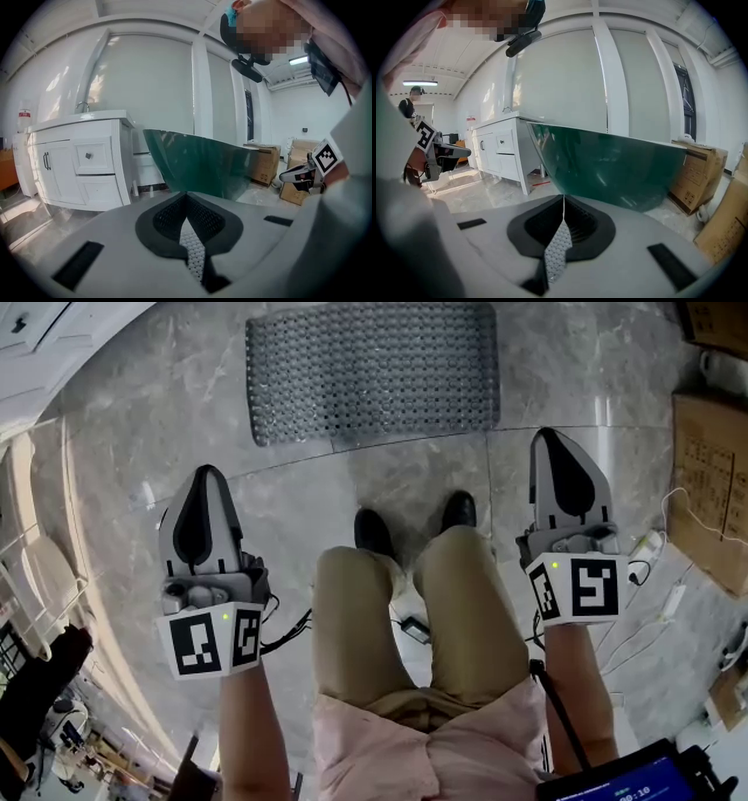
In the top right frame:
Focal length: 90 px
- Estimate depth: pixel x=547, y=80. Measure in cm.
- 112.0 cm.
- Checking: how far is pixel x=620, y=109 from my camera right now? Measure in cm.
- 83.5 cm.
- Report the depth value at pixel x=561, y=84. Measure in cm.
- 108.7 cm.
- What depth would a depth sensor at the camera report for pixel x=537, y=85? Measure in cm.
- 117.5 cm.
- If you measured from the camera, would pixel x=495, y=150 or pixel x=489, y=110 be closer?
- Pixel x=495, y=150.
- What depth would a depth sensor at the camera report for pixel x=498, y=146? Measure in cm.
- 77.8 cm.
- What's the spatial distance between pixel x=489, y=110 and pixel x=537, y=85? Measure in cm.
- 107.6 cm.
